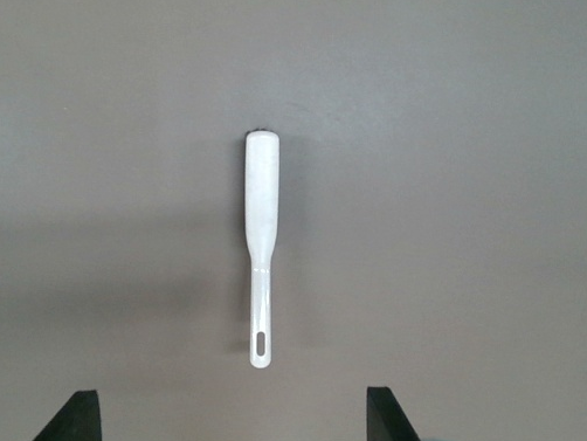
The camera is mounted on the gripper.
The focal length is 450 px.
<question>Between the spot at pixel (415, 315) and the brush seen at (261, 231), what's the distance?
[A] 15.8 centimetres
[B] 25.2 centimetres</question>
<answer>[B]</answer>
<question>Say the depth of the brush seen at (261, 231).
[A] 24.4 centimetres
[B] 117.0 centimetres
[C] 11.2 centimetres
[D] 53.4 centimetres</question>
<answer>[D]</answer>
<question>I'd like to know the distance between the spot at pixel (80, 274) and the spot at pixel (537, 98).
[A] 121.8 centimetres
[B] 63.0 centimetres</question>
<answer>[B]</answer>
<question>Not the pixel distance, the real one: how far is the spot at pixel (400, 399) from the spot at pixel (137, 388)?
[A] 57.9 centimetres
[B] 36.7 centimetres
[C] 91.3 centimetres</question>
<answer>[B]</answer>
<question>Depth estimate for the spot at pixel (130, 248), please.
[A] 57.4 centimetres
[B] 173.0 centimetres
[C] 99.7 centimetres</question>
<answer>[A]</answer>
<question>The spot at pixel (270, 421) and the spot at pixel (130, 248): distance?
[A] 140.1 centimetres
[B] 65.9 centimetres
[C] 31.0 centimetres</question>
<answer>[C]</answer>
